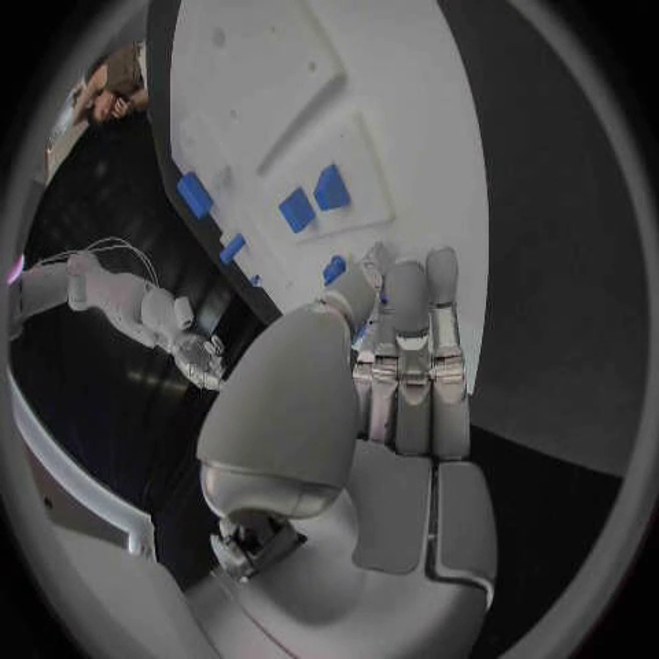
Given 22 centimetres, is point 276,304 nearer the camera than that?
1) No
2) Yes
1) No
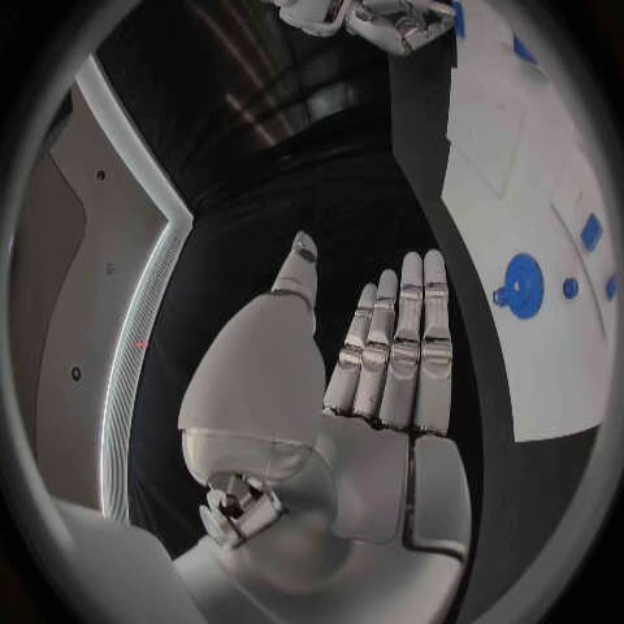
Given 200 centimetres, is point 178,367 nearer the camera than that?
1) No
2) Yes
2) Yes
